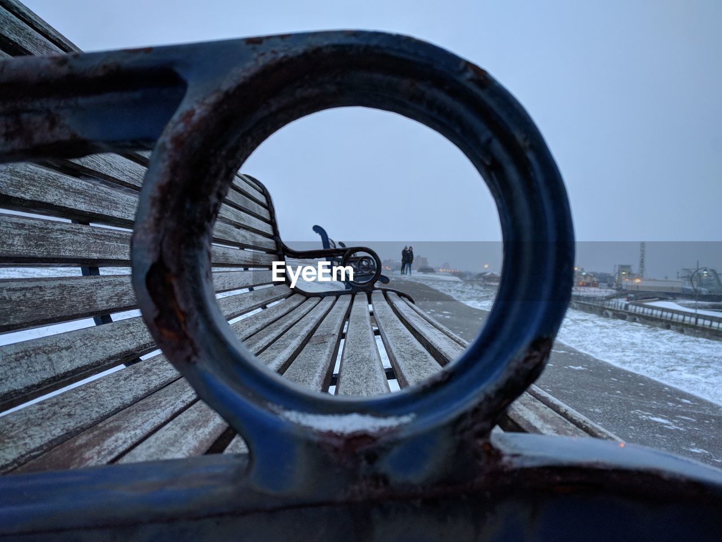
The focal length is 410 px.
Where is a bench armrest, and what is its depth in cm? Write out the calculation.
Position in the image: (344, 262)
Edge pixels: (282, 245), (381, 273)
Size in the image = √((381 - 282)² + (273 - 245)²) = 103 px
Actual size ≈ 46.0 cm
Depth = focal length · actual size / size in the image = 410 · 46.0 / 103 = 183.1 cm
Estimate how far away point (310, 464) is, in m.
0.391
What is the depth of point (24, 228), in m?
0.621
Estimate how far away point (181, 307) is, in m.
0.380
